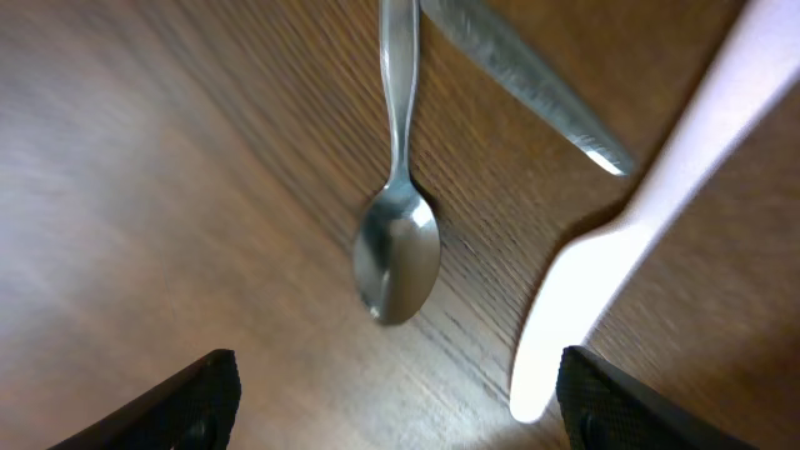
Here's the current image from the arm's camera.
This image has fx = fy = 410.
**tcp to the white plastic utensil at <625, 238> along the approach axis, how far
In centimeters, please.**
around 3.9 centimeters

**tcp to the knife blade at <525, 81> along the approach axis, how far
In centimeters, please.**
around 4.7 centimeters

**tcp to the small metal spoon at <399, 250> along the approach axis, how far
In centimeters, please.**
around 4.3 centimeters

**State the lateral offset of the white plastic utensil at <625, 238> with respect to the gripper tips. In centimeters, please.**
7.0 centimeters right

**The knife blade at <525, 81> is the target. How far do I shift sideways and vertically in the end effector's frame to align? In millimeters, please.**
35 millimeters right / 59 millimeters up

